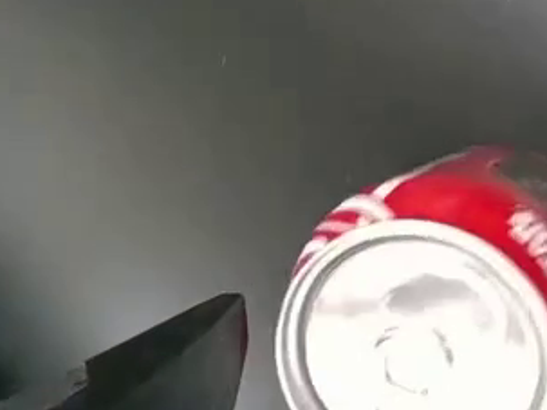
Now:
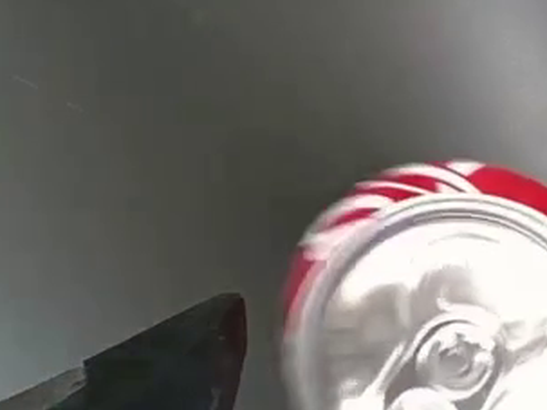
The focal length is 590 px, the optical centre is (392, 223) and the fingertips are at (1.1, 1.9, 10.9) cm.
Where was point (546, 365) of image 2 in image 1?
[494, 367]
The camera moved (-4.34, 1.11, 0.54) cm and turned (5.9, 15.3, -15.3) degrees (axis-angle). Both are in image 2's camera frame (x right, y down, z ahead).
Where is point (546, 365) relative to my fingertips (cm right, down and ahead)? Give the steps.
Match in image 1: (494, 367)
Lens distortion: small
Without the rotation = (494, 367) rotated by (-5.9, -15.3, 15.3) degrees = (286, 434)
Shift in x = 286 - 546 = -260 px
Pixels from centre = 286 - 392 = -106 px
Depth = (focal length * move right - pixels from centre * move ahead) / shift = (590 * (-4.34) - (-106) * 0.54) / (-260) = (-2560.6 - (-57.24)) / (-260) = -2503.36 / (-260) = 9.6 cm
Right of the camera = (x - centre x) * depth / focal length = (546 - 392) * 9.6 / 590 = 2.5 cm
Down from the camera = (y - centre y) * depth / focal length = (365 - 223) * 9.6 / 590 = 2.3 cm
From the fingertips = (right, down, depth) - fingertips = (2.5, 2.3, 9.6) - (1.1, 1.9, 10.9) = (1.4, 0.4, -1.3) cm
Would the fingertips close on that exact spot? yes
